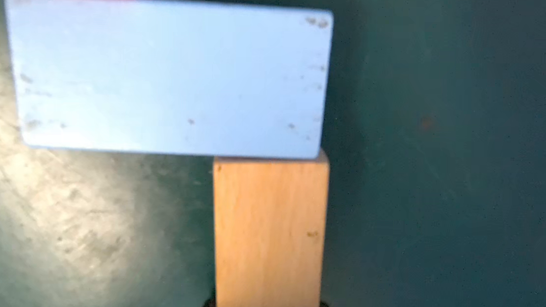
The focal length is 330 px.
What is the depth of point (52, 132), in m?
0.07
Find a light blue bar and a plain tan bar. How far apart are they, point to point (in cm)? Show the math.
Light blue bar: pixel (172, 78), depth ≈ 6.4 cm
Plain tan bar: pixel (271, 237), depth ≈ 7.4 cm
Difference in the image plane ≈ 3.7 cm
Depth difference = 7.4 − 6.4 = 1.0 cm
Straight-line distance = √(difference in the image plane² + depth difference²) = √(3.7² + 1.0²) = 3.8 cm
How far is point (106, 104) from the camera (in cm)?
6.5
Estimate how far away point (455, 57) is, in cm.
8.2
